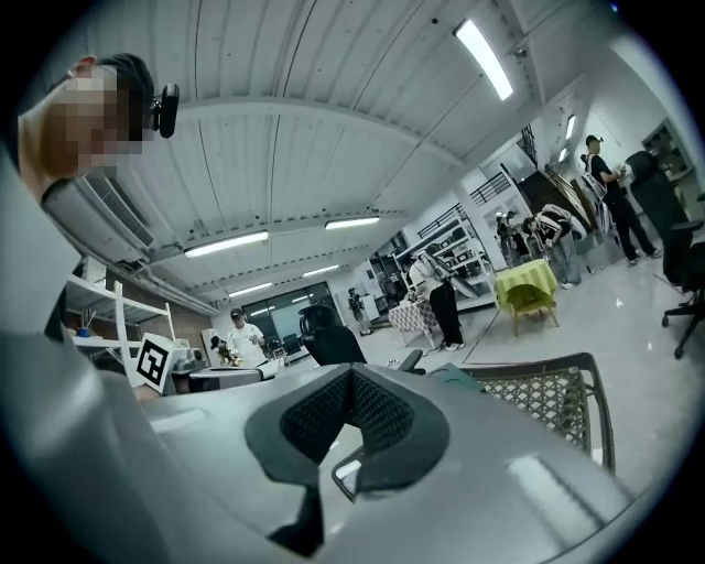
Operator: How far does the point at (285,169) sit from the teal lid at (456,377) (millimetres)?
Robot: The distance is about 2448 millimetres.
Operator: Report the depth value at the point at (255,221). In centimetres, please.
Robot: It's 237.7 centimetres away.
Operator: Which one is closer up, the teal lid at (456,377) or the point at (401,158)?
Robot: I'd say the teal lid at (456,377).
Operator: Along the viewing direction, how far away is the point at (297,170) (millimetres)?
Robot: It's 1841 millimetres away.
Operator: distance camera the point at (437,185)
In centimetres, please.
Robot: 323.3 centimetres, roughly.
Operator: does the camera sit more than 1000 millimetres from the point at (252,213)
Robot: yep
